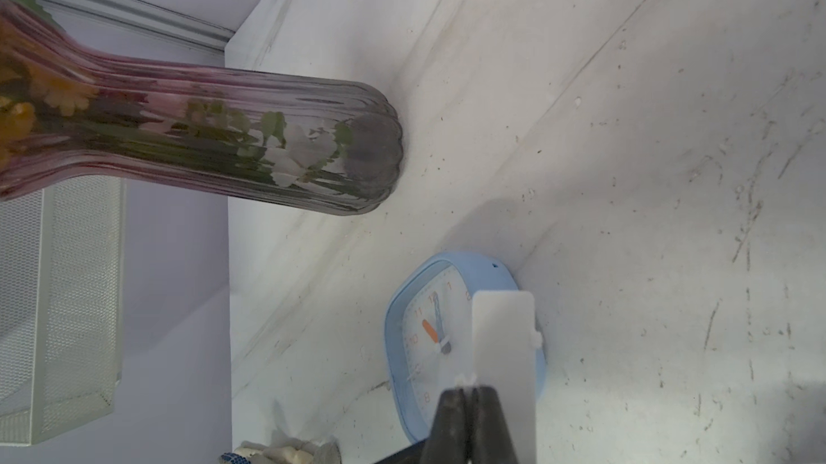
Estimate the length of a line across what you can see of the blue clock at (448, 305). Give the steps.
True size ≈ 9.9 cm
Edges: (395, 402), (477, 253)
Size in the image = √((477 - 395)² + (402 - 253)²) = 170 px
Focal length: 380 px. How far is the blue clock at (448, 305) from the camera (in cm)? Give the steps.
Distance from the camera = focal length · true size / size in the image = 380 · 9.9 / 170 = 22.1 cm
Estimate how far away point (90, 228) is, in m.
0.387
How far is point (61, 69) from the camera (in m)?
0.170
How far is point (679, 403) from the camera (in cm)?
16.9
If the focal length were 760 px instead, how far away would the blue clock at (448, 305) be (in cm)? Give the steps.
Distance from the camera = focal length · true size / size in the image = 760 · 9.9 / 170 = 44.3 cm
